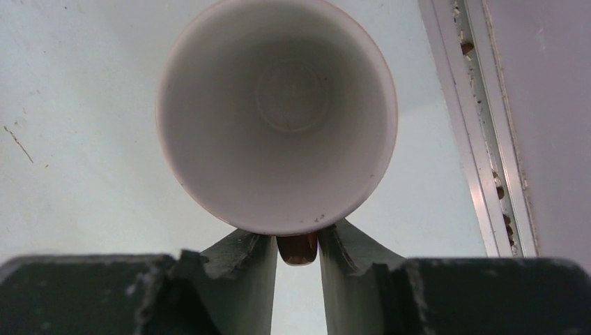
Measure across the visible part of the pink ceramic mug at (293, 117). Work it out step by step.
Actual size ≈ 6.6 cm
Edge pixels: (156, 117), (396, 117)
Apparent size = 396 - 156 = 240 px
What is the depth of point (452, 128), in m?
0.17
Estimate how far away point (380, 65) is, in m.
0.09
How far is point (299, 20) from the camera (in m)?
0.08
